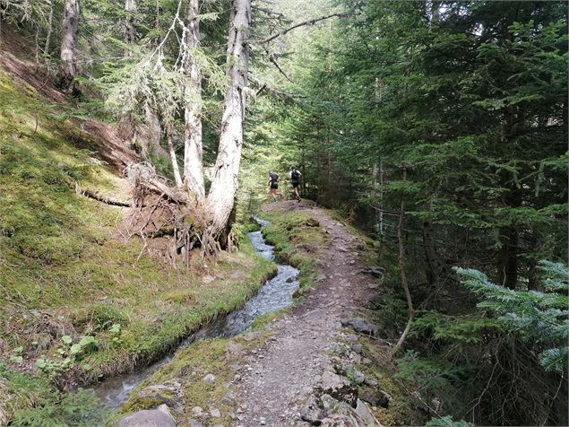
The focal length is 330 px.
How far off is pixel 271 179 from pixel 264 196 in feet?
3.87

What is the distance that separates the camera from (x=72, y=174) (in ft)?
24.4

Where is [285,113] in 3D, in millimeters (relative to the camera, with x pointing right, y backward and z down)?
(29, -10789, -3280)

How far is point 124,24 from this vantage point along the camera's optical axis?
12586 mm

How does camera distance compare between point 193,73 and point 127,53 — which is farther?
point 127,53

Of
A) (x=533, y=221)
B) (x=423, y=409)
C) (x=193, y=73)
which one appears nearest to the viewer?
(x=533, y=221)

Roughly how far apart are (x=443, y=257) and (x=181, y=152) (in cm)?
1123

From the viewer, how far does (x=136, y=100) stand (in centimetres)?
788

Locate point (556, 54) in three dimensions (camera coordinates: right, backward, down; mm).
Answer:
(3133, -3779, -1829)

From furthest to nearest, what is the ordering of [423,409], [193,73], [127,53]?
1. [127,53]
2. [193,73]
3. [423,409]

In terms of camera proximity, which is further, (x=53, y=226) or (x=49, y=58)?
(x=49, y=58)

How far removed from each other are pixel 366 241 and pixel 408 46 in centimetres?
871

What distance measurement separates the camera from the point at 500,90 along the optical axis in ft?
13.6

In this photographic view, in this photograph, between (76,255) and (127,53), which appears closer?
(76,255)

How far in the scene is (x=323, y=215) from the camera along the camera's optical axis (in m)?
16.0

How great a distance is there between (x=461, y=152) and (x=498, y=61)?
5.03 ft

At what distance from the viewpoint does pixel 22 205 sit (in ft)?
19.9

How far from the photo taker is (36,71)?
384 inches

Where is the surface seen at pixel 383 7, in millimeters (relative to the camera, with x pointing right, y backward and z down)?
(1763, -5879, -3679)

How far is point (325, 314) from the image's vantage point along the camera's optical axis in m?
7.13

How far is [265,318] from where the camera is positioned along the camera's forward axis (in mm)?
6879

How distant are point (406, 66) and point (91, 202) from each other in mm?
6955

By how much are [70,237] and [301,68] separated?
19031mm
